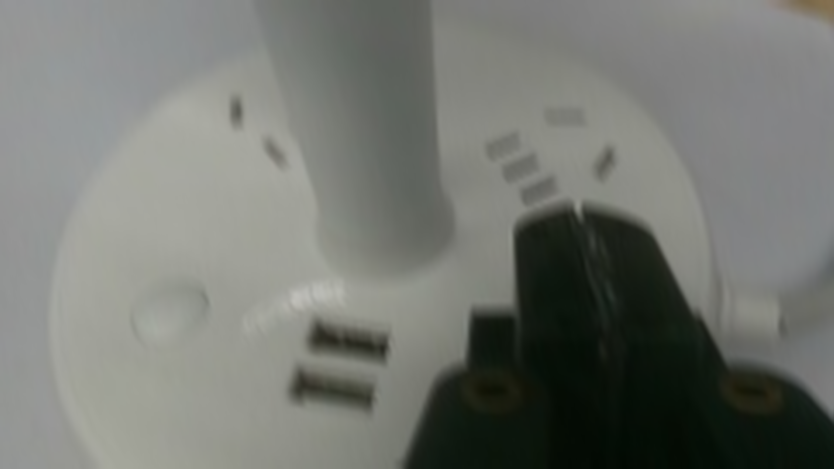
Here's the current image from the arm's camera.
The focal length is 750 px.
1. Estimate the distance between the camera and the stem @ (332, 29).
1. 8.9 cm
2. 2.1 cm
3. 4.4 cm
1
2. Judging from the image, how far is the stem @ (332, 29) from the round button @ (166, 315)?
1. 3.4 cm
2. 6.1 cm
2
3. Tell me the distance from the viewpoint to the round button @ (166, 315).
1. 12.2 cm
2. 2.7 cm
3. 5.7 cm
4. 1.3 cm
1
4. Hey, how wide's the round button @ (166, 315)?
1.2 cm
